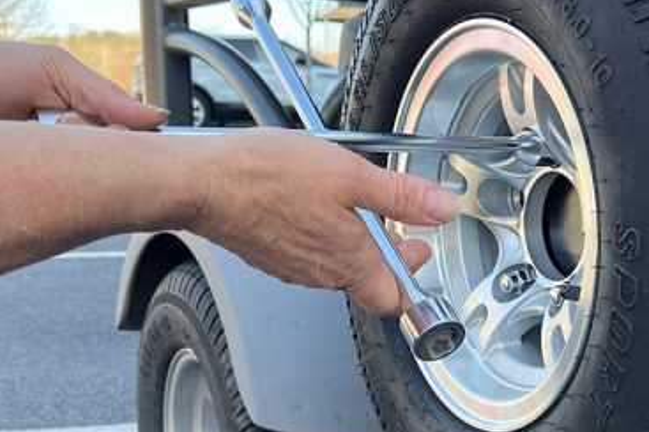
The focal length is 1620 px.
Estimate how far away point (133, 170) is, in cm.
100.8
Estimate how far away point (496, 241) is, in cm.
132.9
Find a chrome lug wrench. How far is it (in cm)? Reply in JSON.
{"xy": [418, 305], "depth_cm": 109.6}
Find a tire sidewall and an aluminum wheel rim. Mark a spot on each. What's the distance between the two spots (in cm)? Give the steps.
Tire sidewall: pixel (626, 215), depth ≈ 103.9 cm
Aluminum wheel rim: pixel (504, 225), depth ≈ 128.7 cm
Difference across the image ≈ 7.4 cm
Depth difference = 128.7 − 103.9 = 24.8 cm
Total distance = √(difference across the image² + depth difference²) = √(7.4² + 24.8²) = 25.9 cm
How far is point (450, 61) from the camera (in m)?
1.222
